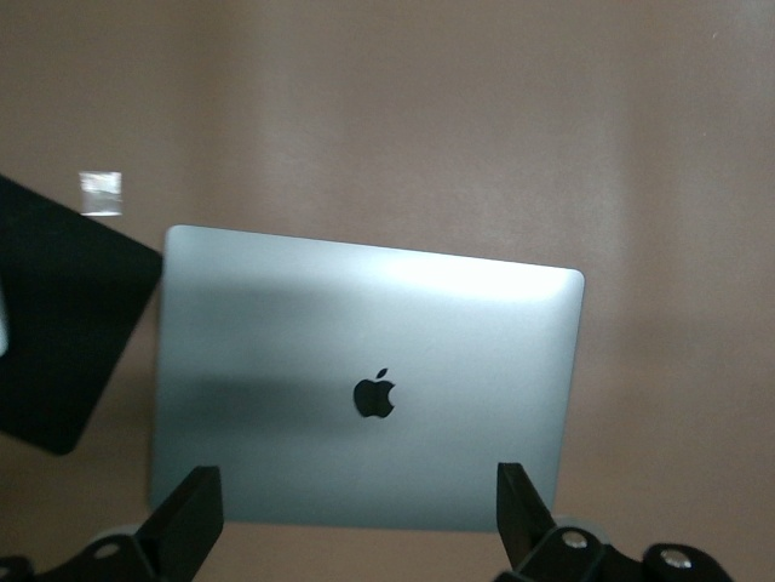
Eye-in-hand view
* **side shift to align with the silver-grey laptop at (x=356, y=382):** Left: 1.5 cm
* **the silver-grey laptop at (x=356, y=382) z-depth:** 34.3 cm
